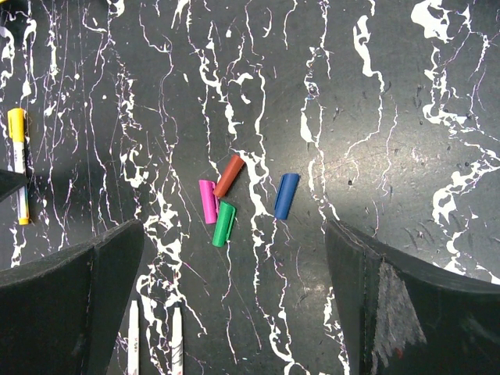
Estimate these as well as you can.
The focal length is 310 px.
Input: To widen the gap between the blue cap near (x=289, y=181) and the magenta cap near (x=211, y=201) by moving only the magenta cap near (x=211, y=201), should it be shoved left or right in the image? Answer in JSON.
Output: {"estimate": "left"}
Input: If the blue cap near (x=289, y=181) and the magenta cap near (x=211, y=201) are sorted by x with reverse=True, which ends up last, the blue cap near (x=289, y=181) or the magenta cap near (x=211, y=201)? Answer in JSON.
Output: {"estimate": "the magenta cap"}
